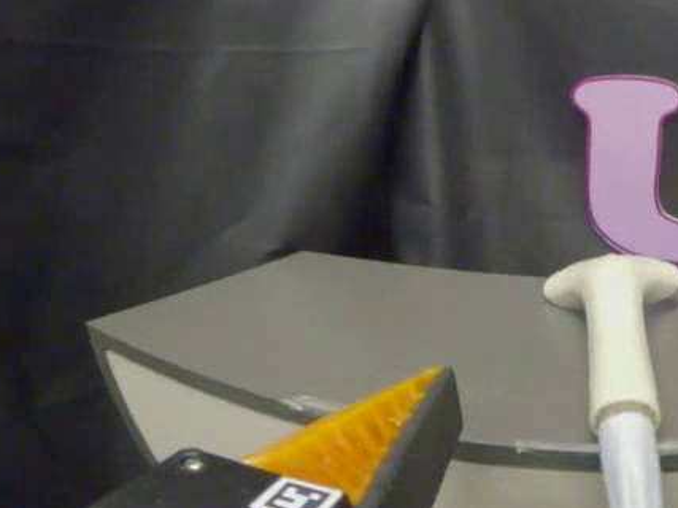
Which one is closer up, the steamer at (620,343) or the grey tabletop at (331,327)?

steamer

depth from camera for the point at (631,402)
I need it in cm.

18.1

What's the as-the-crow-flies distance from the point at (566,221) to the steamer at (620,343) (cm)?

46.5

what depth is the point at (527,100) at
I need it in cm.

63.6

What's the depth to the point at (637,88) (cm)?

55.1

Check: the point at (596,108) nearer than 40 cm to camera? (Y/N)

N

